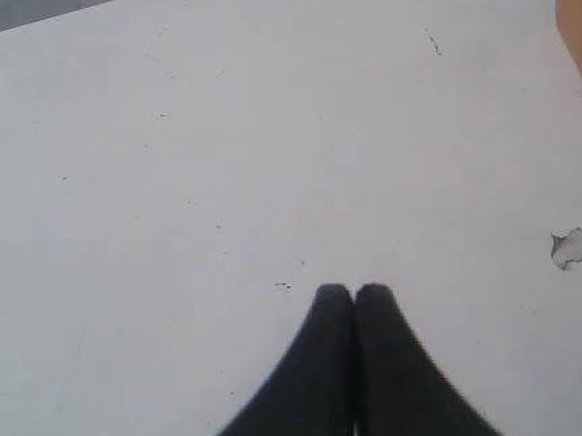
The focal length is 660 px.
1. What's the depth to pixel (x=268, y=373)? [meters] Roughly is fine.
0.30
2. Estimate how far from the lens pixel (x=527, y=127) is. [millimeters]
368
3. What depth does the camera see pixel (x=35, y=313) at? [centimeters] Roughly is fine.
37
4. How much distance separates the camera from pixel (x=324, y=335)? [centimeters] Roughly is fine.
10
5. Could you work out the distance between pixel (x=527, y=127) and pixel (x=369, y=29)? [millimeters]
186
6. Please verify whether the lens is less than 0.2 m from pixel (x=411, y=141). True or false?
false
